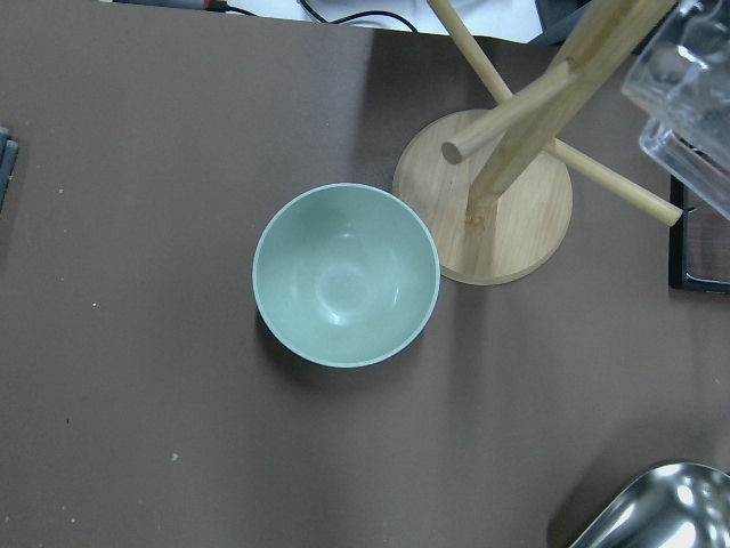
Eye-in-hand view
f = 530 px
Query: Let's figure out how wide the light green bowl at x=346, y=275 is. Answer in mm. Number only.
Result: 133
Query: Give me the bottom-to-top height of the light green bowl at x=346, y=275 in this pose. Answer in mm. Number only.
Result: 53
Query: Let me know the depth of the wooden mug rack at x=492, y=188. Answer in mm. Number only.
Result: 386
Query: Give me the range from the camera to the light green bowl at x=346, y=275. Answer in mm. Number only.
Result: 423
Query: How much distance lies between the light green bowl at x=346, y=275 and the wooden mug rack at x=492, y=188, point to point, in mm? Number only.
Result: 131
